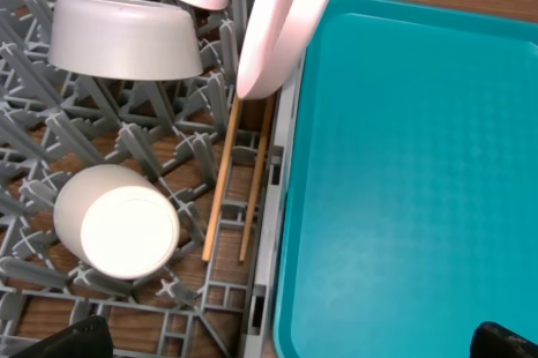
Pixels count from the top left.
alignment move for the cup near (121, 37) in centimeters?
left by 11.8 centimeters and up by 6.3 centimeters
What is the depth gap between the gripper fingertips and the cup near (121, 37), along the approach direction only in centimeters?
21.0 centimeters
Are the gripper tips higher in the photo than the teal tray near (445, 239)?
no
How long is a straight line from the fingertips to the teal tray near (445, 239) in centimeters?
29.4 centimeters
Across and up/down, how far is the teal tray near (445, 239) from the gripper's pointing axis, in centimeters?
right by 14.3 centimeters and down by 11.2 centimeters
